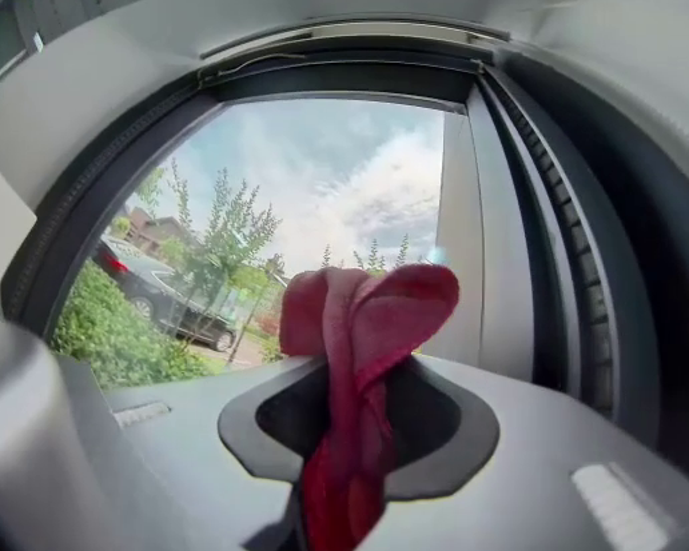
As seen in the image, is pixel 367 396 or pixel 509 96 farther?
pixel 509 96

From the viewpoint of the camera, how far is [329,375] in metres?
0.091

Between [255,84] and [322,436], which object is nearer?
[322,436]

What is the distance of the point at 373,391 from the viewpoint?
9.0 centimetres

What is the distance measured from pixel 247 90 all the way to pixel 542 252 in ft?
2.042

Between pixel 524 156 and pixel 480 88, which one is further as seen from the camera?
pixel 480 88

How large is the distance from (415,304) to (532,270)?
62 millimetres

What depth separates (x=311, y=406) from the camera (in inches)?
3.19

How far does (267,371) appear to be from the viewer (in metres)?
0.077

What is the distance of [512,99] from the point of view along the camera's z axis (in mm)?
105

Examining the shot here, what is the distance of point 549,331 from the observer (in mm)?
58

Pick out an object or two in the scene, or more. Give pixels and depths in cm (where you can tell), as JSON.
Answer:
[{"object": "glass", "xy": [301, 198]}, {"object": "cloth", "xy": [358, 346], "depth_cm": 9.2}]

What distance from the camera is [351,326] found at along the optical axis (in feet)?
0.321

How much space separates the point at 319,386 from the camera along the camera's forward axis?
0.282 ft

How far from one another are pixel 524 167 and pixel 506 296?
0.088 m

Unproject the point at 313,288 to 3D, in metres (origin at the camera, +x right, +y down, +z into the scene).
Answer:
(-0.018, 0.008, 0.113)

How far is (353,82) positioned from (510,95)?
1.037 feet

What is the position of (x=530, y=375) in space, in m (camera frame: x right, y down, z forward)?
(0.075, 0.044, 0.060)
